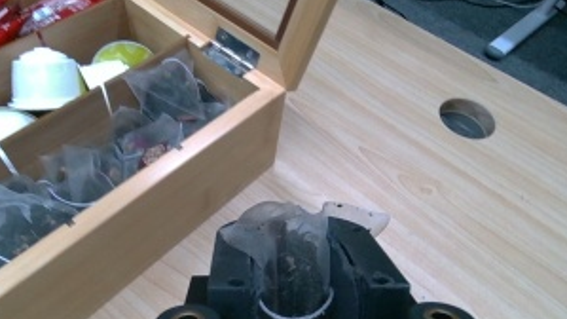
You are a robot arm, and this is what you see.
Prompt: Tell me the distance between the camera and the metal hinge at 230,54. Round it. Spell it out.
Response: eleven inches

